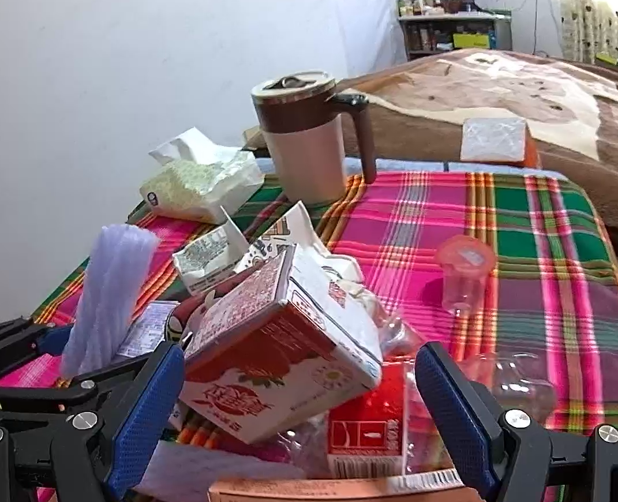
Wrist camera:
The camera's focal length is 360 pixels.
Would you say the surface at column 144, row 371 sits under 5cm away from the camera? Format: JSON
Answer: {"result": false}
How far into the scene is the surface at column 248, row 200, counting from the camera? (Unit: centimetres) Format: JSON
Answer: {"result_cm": 42.5}
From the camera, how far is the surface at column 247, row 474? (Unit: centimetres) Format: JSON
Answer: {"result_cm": 13.3}
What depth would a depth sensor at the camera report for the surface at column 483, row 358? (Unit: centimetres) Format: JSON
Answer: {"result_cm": 19.2}
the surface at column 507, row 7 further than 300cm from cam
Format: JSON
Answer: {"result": false}
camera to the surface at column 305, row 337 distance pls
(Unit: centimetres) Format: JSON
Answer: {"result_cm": 10.6}
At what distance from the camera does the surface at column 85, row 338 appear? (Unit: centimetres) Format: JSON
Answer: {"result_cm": 17.2}
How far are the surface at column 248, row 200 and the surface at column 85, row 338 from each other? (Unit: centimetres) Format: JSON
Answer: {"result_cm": 28.2}
